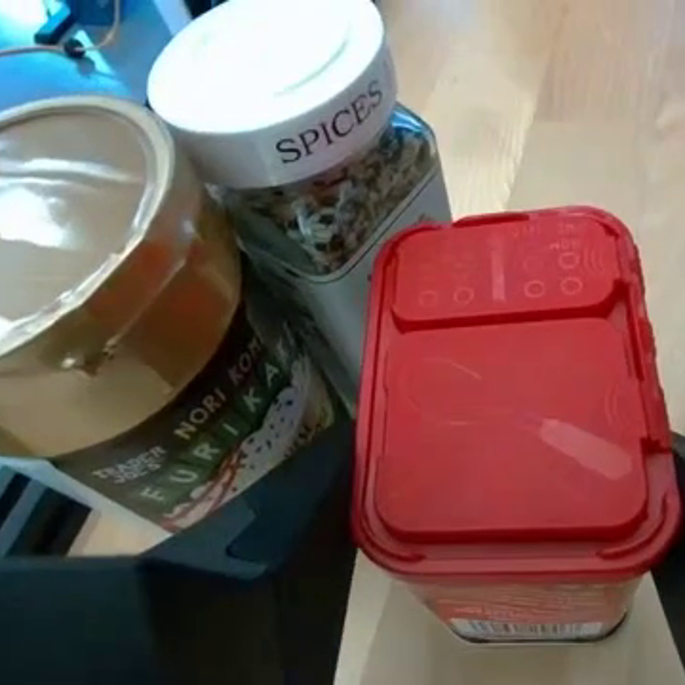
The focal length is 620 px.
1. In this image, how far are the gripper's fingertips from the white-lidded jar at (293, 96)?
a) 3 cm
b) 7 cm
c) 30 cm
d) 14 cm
b
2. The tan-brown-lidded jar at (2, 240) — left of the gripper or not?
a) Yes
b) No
a
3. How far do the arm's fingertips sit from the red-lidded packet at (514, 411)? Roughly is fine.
2 cm
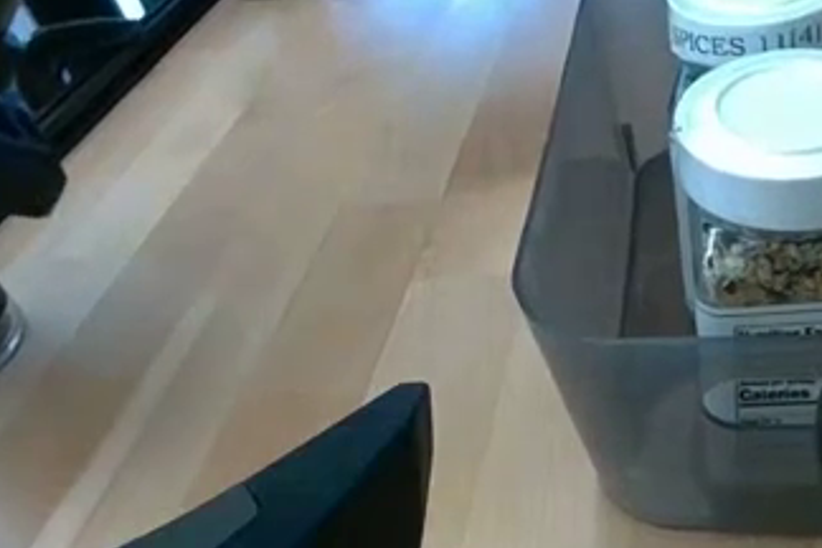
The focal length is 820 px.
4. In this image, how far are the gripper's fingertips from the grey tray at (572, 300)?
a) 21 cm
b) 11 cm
b
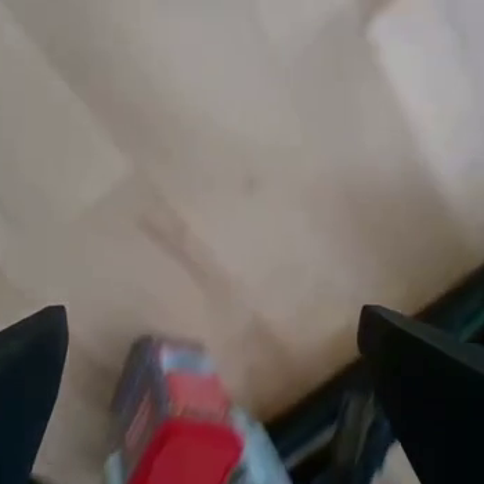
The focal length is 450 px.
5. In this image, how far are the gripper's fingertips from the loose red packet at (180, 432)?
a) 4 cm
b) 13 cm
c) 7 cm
b
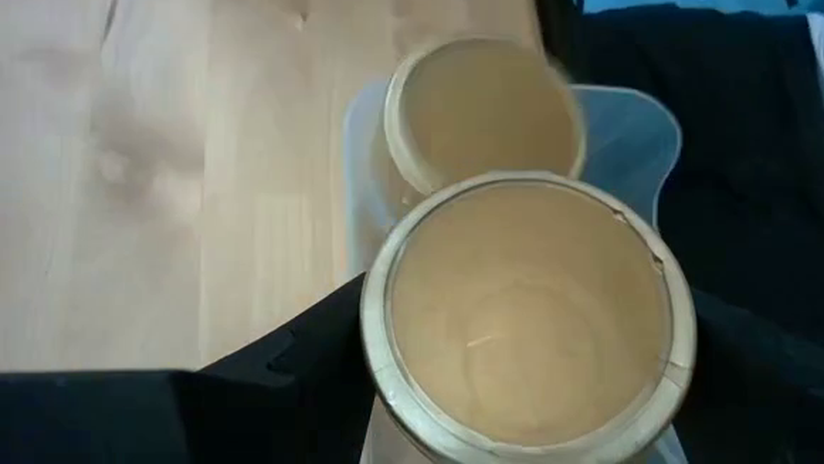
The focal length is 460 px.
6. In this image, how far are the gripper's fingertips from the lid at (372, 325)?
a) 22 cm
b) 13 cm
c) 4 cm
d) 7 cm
c
